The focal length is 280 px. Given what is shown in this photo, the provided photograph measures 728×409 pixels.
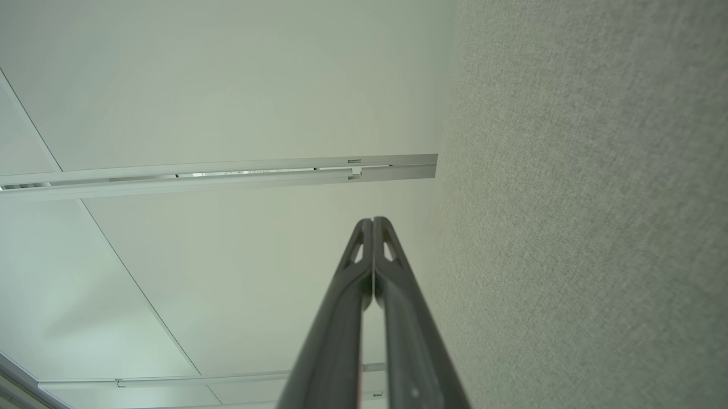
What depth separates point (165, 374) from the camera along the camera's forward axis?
116.1cm

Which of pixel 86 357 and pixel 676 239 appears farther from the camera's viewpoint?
pixel 86 357

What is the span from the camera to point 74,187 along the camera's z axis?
0.69 meters

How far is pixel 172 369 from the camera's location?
45.17 inches

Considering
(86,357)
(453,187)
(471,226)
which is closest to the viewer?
(471,226)

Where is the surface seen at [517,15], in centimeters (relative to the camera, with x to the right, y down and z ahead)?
(11.5, -14.1, 20.5)

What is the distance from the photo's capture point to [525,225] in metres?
0.20

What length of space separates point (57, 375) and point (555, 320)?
1.88 m

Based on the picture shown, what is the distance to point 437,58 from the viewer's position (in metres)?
0.62

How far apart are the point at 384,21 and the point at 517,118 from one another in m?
0.49

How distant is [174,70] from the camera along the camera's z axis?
0.61 metres

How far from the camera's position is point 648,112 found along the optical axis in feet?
0.38

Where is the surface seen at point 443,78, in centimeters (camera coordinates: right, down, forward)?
(18.3, -28.7, 63.9)

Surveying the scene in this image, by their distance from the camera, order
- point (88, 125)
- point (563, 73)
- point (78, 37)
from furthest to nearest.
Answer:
point (88, 125) > point (78, 37) > point (563, 73)

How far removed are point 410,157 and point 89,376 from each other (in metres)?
1.63

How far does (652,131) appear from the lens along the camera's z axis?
11.4 cm

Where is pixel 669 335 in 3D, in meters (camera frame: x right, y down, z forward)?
(0.128, 0.056, 0.111)

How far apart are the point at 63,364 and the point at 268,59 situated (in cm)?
151.7

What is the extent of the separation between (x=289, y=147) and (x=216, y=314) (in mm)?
728

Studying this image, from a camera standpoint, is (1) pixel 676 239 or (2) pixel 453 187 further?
(2) pixel 453 187

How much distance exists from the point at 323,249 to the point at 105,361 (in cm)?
105.6

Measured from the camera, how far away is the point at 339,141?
2.374 feet
